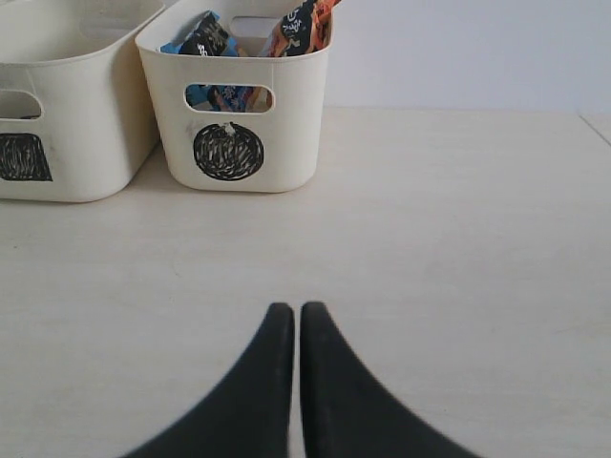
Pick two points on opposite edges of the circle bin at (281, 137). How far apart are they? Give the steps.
True size ≈ 15.8 cm
Edge pixels: (151, 96), (324, 96)
Apparent size = 324 − 151 = 173 px
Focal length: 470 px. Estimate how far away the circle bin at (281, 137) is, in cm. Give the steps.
Depth = focal length × true size ÷ apparent size = 470 × 15.8 ÷ 173 = 42.9 cm
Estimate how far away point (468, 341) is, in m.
0.334
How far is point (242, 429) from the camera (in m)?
0.065
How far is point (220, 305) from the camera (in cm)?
35.8
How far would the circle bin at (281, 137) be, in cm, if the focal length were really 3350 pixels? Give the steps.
Depth = focal length × true size ÷ apparent size = 3350 × 15.8 ÷ 173 = 306.0 cm
